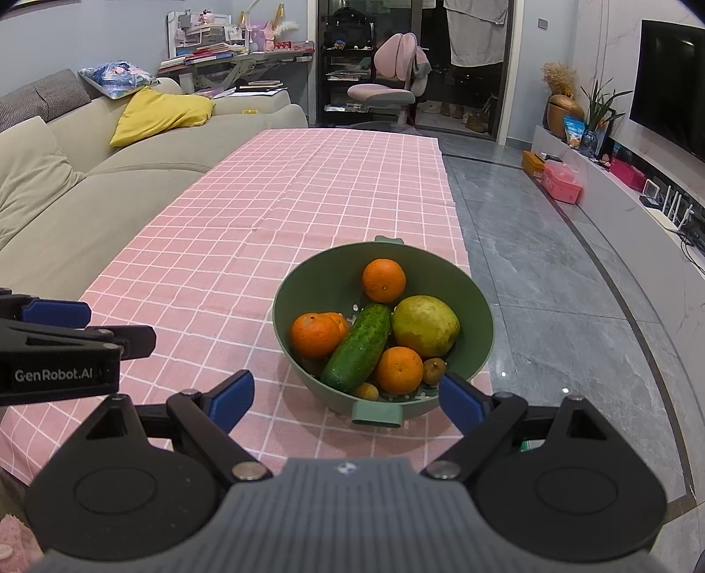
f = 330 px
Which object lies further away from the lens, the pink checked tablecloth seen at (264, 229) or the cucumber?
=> the pink checked tablecloth
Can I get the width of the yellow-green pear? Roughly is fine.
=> 3 inches
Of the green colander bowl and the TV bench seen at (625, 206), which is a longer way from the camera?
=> the TV bench
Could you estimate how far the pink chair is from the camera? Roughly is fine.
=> 76 inches
